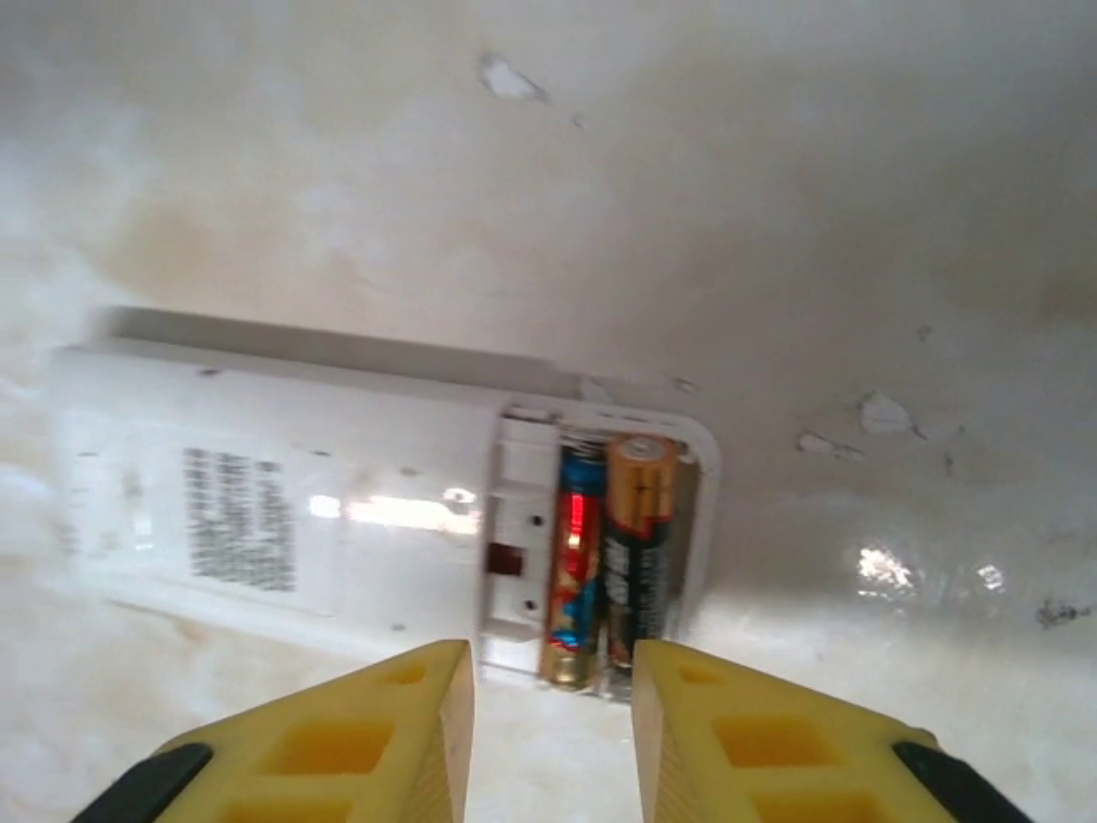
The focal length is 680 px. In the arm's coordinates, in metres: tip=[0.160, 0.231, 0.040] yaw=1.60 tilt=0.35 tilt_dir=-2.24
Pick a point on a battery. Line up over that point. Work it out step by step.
Battery: pixel (641, 458)
Going straight down, the gripper lands at: (584, 604)
Offset right in the image ~ 0.009 m
Offset up in the image ~ 0.026 m
Image right, in the arm's axes = (cos(yaw), sin(yaw)) = (cos(1.60), sin(1.60)) = (-0.029, 1.000)
Image up, in the arm's axes = (-sin(yaw), cos(yaw)) = (-1.000, -0.029)
Move = offset right * image right + offset up * image up = 0.009 * (-0.029, 1.000) + 0.026 * (-1.000, -0.029) = (-0.026, 0.008) m
Target = tip + move = (0.160, 0.231) + (-0.026, 0.008) = (0.134, 0.239) m
Distance to move = sqrt((-0.026)**2 + 0.008**2) = 0.027 m
Lined up before moving (within 0.02 m)? 0.027 >= 0.02, so no
